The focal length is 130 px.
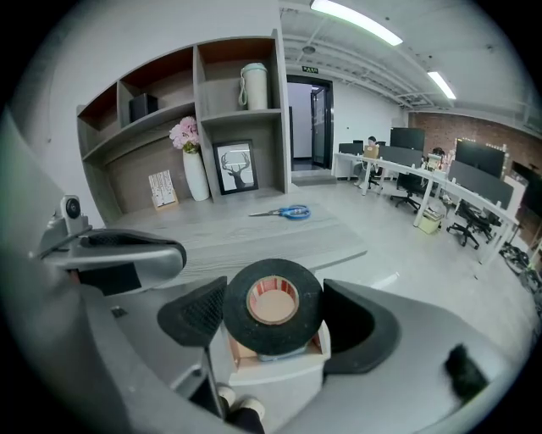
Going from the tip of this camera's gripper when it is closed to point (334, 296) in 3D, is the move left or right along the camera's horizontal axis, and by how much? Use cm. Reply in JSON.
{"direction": "right", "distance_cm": 4.6}

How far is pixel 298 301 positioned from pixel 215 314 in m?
0.060

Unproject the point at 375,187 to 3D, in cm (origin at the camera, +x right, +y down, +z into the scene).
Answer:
(257.3, -73.6, 270.1)

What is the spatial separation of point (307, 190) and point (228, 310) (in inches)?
110.78

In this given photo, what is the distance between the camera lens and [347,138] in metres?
2.805

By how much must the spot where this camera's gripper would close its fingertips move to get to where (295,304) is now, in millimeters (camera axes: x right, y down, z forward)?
(22, 9, -27)

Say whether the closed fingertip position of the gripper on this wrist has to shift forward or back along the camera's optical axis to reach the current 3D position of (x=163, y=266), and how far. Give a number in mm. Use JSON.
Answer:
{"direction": "back", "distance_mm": 38}

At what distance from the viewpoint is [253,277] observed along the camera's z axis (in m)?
0.094

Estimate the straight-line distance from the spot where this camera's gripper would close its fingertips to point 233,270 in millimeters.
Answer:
91

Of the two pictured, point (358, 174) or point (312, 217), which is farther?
point (358, 174)

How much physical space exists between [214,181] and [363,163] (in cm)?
291.1

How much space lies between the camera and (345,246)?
20.1 centimetres

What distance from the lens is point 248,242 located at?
229 millimetres

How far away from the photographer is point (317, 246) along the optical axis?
20.9 centimetres

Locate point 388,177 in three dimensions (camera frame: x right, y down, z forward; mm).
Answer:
(3711, -1275, 3235)

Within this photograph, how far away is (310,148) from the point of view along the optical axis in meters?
3.367

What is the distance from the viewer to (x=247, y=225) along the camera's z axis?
0.931 feet

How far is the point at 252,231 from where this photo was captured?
0.259 metres

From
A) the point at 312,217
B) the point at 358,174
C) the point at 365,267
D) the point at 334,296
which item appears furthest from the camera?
the point at 358,174

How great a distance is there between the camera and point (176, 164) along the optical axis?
0.437 metres

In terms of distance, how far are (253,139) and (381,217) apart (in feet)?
6.613

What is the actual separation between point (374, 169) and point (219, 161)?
11.166 ft

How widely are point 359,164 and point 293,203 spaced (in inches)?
126.80

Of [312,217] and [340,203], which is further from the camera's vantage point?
[340,203]

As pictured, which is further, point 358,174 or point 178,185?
point 358,174

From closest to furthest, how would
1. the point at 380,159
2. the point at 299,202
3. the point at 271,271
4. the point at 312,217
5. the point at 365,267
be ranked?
the point at 271,271 → the point at 312,217 → the point at 299,202 → the point at 365,267 → the point at 380,159

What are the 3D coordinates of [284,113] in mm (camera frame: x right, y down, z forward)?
(33, -311, 321)
